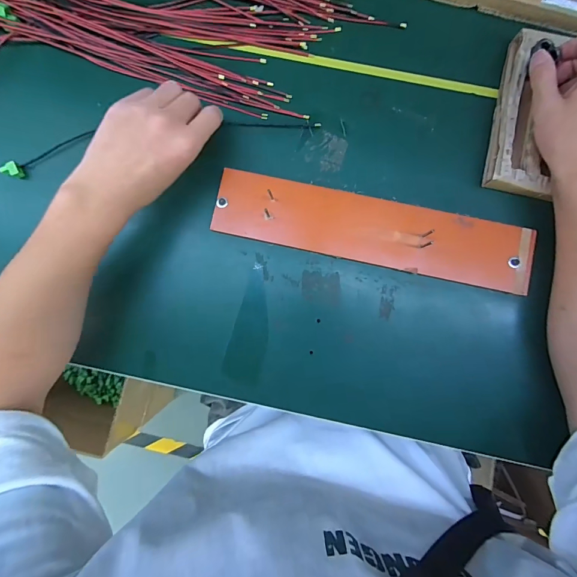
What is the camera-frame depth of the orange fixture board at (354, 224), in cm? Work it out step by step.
Edge pixels: (216, 199), (532, 265)
Physical size across the line of sight ≈ 34.8 cm
Size in the image = √((532 - 216)² + (265 - 199)²) = 323 px
Focal length ≈ 340 px
Depth = focal length · physical size / size in the image = 340 · 34.8 / 323 = 36.6 cm
